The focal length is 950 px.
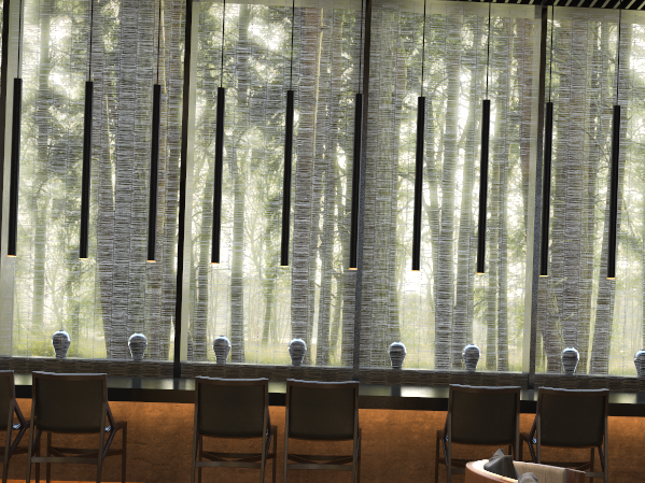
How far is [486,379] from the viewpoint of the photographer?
8.01m

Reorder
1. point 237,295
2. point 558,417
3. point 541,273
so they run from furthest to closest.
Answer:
point 237,295, point 541,273, point 558,417

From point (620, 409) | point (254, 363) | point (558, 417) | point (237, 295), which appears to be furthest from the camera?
point (237, 295)

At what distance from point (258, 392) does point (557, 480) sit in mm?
2278

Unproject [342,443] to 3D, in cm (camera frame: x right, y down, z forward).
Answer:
(15, 145, 676)

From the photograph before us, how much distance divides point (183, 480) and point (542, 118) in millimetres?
4178

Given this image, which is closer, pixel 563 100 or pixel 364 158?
pixel 364 158

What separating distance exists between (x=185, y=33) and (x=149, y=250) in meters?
2.23

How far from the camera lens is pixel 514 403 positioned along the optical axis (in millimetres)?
5998

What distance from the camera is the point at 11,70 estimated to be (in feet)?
27.5

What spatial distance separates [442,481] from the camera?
6712mm

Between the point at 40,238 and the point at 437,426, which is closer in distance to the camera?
the point at 437,426

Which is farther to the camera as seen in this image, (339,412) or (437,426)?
(437,426)

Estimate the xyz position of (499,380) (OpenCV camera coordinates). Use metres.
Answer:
(1.51, 1.19, 8.01)

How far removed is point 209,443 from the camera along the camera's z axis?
267 inches

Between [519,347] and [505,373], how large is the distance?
43.2 feet

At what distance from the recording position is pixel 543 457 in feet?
22.0

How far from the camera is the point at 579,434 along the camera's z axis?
236 inches

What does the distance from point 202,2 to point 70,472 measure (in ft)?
13.2

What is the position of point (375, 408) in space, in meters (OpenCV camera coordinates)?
(0.36, 1.14, 6.44)

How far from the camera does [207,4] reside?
832cm

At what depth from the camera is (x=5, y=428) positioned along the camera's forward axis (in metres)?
6.14

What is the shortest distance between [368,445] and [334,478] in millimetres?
338
